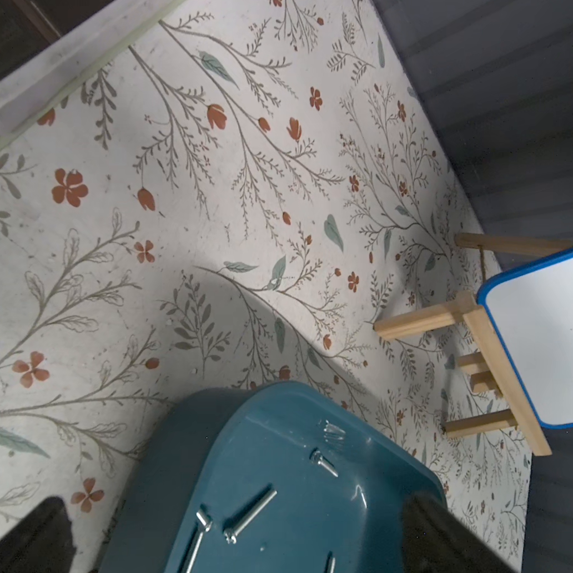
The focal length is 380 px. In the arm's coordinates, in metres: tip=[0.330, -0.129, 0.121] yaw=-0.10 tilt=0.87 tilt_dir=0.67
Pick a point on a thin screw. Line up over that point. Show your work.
Thin screw: pixel (231, 533)
Spot straight below the gripper: (86, 435)
Error right in the picture ~ 0.083 m
Error up in the picture ~ -0.064 m
Picture right, in the arm's axes = (cos(yaw), sin(yaw)) = (cos(-0.10), sin(-0.10)) = (0.995, -0.100)
Picture up, in the arm's axes = (-sin(yaw), cos(yaw)) = (0.100, 0.995)
Move = error right * picture right + error up * picture up = 0.083 * (0.995, -0.100) + (-0.064) * (0.100, 0.995) = (0.076, -0.072) m
Goal = tip + move = (0.330, -0.129) + (0.076, -0.072) = (0.406, -0.201) m
Length of the move = sqrt(0.076**2 + (-0.072)**2) = 0.105 m
Already lined up (within 0.02 m)? 0.105 >= 0.02, so no
